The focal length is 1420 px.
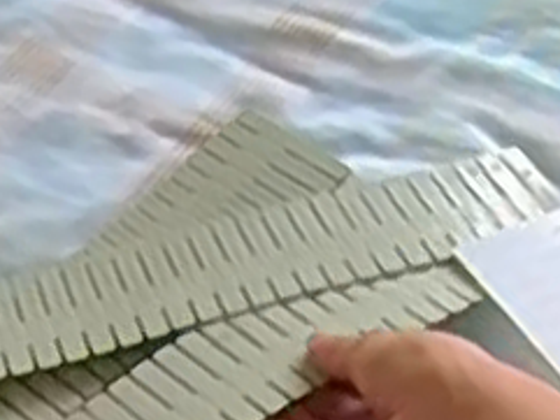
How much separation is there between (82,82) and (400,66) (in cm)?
16.6

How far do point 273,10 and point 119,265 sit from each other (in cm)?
18.4

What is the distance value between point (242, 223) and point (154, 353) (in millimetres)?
89

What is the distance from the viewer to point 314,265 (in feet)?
2.124

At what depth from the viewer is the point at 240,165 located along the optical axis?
0.706 meters

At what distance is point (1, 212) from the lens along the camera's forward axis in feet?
2.253

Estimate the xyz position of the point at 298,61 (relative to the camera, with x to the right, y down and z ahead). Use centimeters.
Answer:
(0.9, -7.8, 75.2)

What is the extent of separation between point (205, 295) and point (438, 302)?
102 mm

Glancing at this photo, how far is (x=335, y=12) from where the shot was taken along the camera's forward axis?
2.524 feet

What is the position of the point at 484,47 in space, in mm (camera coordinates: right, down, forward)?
(107, -85, 764)

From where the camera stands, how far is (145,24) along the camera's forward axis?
767mm

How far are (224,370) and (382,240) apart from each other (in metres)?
0.108

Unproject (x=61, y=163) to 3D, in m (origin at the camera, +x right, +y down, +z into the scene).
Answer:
(-0.109, -0.023, 0.705)

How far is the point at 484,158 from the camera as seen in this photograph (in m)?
0.713

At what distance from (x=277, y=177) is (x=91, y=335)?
0.132m

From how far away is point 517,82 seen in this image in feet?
2.449

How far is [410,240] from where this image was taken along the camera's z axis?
66.1 centimetres

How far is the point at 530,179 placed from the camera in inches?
27.87
